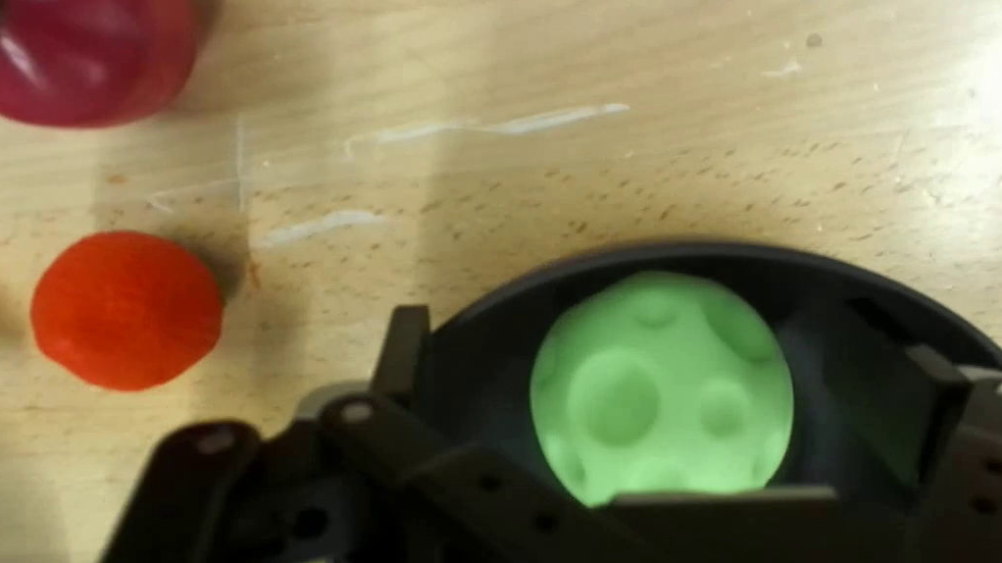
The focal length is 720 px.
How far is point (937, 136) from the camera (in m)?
0.187
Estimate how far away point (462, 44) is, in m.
0.185
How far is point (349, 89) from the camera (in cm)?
19.2
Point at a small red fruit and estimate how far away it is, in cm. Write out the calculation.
Location: (125, 299)
Edge pixels: (82, 378), (173, 243)
Apparent size = √((173 − 82)² + (378 − 243)²) = 163 px
True size ≈ 3.9 cm
Distance = focal length × true size / apparent size = 720 × 3.9 / 163 = 17.2 cm
